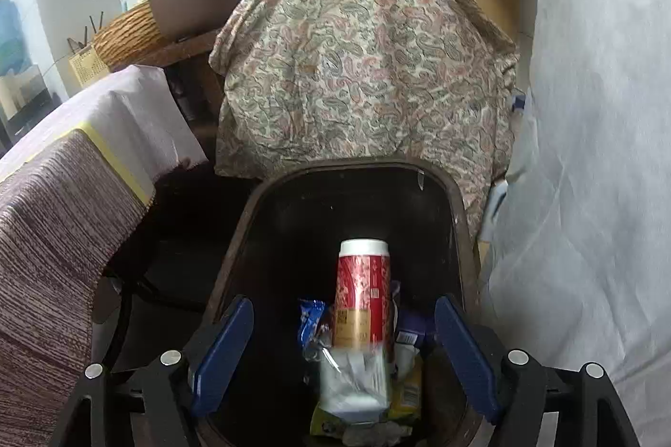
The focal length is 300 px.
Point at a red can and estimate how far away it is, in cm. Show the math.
Location: (363, 282)
Endpoints: (362, 347), (369, 239)
Apparent size = √((369 - 362)² + (347 - 239)²) = 108 px
True size ≈ 12.9 cm
Distance from the camera = focal length · true size / apparent size = 300 · 12.9 / 108 = 35.8 cm
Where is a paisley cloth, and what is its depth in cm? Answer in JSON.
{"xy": [358, 48], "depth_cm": 41.1}
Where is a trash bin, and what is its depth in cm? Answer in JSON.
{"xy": [281, 258], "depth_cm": 33.0}
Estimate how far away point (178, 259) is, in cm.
65.1
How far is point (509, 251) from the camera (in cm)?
30.2
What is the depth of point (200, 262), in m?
0.641
